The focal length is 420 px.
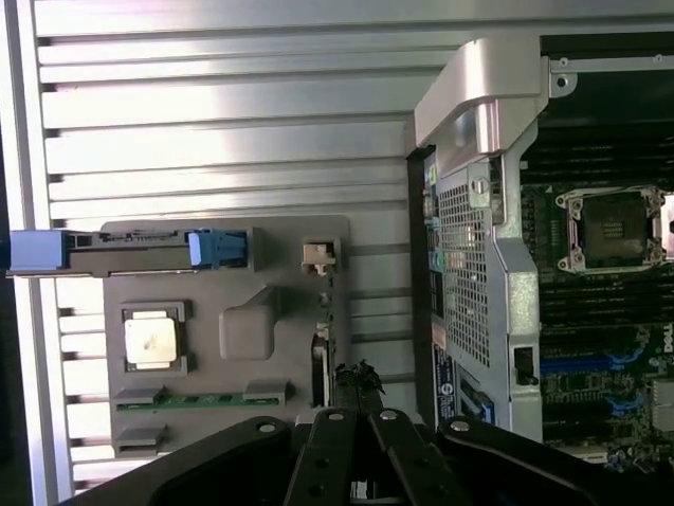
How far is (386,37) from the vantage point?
37.2 centimetres

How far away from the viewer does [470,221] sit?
0.851ft

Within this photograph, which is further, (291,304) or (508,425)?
(291,304)

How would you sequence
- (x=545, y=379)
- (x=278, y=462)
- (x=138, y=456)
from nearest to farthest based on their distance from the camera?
(x=278, y=462), (x=138, y=456), (x=545, y=379)

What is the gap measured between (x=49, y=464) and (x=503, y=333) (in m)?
0.41

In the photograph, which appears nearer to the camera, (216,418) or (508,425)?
(508,425)

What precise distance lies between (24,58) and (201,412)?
350mm

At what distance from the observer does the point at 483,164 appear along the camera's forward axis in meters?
0.23

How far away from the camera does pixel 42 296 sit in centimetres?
36.9

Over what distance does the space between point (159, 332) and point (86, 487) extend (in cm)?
17.1

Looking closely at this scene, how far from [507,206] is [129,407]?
1.075 feet

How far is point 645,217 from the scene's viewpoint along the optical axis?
36.4cm

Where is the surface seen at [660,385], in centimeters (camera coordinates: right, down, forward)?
(28.8, 11.8, 36.6)

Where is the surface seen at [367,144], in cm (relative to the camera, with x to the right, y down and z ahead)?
(2.8, -9.8, 37.6)

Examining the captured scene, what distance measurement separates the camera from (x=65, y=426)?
373 millimetres

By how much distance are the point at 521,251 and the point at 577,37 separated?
0.11 m

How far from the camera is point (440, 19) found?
0.37m

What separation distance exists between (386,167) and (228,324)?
0.21m

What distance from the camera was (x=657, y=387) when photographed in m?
0.37

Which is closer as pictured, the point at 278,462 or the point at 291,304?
the point at 278,462

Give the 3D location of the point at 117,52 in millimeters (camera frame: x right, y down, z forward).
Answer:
(-195, -179, 369)

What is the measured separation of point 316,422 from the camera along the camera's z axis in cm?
10.4

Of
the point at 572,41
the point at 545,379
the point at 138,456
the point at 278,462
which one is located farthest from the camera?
the point at 545,379
